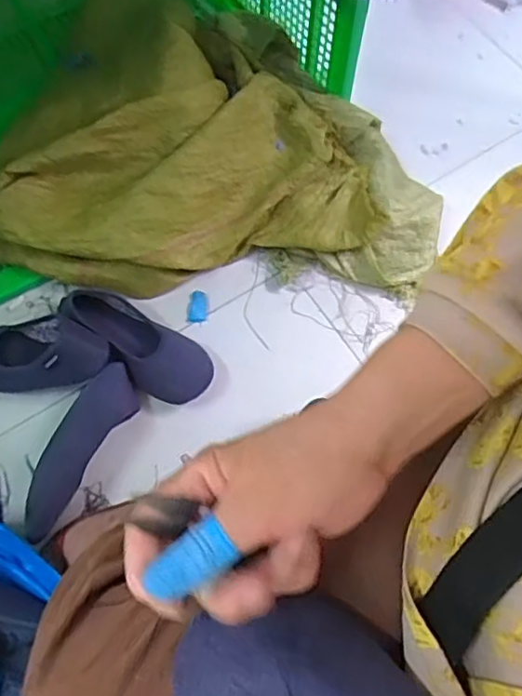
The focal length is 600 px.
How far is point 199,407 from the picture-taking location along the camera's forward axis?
2.930 feet

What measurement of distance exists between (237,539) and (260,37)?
0.972m

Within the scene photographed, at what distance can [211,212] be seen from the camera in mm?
918

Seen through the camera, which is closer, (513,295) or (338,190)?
(513,295)

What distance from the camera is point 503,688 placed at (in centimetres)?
28.9

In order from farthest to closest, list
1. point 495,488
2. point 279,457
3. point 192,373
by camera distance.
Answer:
point 192,373 > point 495,488 > point 279,457

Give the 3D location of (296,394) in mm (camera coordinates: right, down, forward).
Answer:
(53, 71, 908)

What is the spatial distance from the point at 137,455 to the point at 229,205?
40.6 cm

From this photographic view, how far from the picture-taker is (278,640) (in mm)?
296

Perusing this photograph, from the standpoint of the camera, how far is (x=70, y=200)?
0.883 m

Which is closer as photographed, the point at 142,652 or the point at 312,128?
the point at 142,652

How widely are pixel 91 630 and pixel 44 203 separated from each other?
68.1 centimetres

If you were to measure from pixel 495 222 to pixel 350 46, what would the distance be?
0.721 metres

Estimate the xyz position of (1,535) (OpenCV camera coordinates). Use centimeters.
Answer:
(-32.3, 23.3, 74.4)

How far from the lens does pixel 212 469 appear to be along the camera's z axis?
28.3 centimetres

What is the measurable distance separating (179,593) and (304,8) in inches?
36.92

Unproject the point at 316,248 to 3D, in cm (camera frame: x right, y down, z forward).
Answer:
(8.7, -15.5, 93.3)

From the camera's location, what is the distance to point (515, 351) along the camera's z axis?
0.301 m

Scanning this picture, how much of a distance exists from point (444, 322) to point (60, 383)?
0.676 m

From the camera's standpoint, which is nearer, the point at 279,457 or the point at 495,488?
the point at 279,457

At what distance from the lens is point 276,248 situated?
948 mm

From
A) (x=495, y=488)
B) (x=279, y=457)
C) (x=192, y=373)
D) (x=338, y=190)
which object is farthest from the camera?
(x=338, y=190)

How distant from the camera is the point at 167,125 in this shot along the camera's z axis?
2.808 ft
